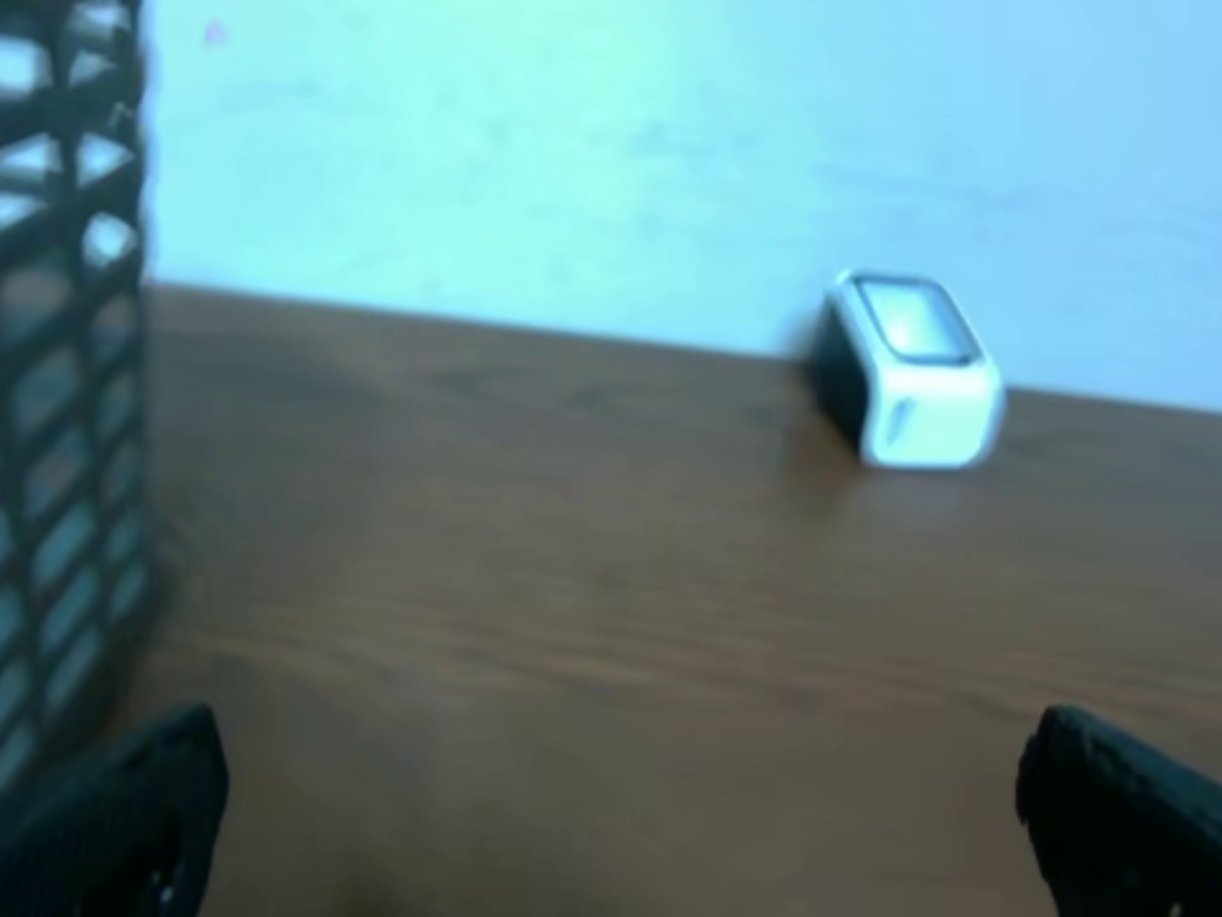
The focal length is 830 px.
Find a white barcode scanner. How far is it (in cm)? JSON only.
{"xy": [899, 365], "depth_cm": 49.7}
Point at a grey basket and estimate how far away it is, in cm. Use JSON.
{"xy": [16, 462], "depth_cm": 18.4}
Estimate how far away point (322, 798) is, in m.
0.27
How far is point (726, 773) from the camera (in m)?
0.31
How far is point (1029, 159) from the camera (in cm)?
57.8
